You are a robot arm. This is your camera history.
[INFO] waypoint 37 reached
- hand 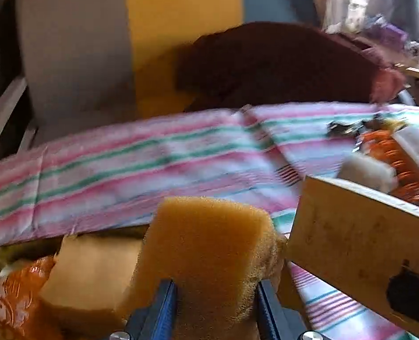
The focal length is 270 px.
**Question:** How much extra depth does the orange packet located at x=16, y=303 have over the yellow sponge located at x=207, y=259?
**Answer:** 0.043 m

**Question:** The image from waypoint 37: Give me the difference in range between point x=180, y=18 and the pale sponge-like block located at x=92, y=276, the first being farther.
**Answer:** 0.612 m

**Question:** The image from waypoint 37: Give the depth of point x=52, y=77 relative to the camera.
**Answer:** 0.757 m

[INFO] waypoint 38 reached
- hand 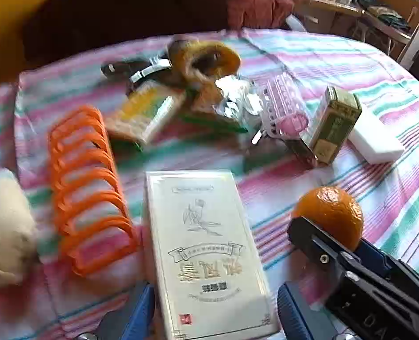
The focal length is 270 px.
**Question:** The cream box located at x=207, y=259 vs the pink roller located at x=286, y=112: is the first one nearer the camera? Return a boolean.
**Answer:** true

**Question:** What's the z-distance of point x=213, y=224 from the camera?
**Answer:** 0.124 m

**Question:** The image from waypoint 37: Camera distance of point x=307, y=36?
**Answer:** 0.632 m

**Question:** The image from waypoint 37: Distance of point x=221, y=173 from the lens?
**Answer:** 0.335 m

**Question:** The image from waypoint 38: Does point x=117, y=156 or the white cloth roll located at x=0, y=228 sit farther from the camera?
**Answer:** point x=117, y=156

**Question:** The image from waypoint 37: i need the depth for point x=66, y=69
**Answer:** 0.764 m

